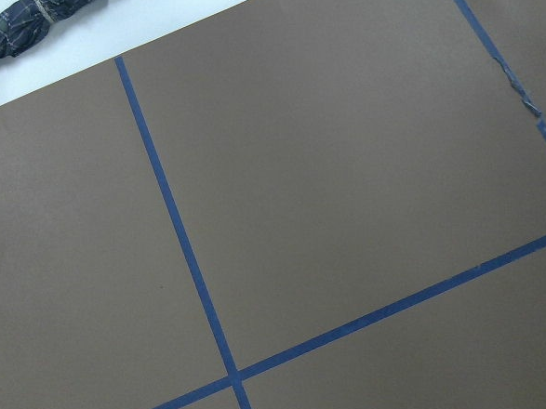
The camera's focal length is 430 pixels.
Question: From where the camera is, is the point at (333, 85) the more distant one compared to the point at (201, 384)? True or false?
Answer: true

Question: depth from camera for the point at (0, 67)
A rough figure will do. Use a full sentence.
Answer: The point at (0, 67) has a depth from the camera of 665 millimetres.

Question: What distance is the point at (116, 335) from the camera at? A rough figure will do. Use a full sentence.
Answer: In this image, the depth of the point at (116, 335) is roughly 450 millimetres.

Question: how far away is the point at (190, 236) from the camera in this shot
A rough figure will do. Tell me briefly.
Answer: The point at (190, 236) sits 468 millimetres from the camera.

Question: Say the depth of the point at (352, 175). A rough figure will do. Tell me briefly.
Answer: The point at (352, 175) is at a depth of 468 millimetres.

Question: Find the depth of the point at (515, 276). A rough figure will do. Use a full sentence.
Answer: Looking through the camera, the point at (515, 276) is about 426 millimetres away.

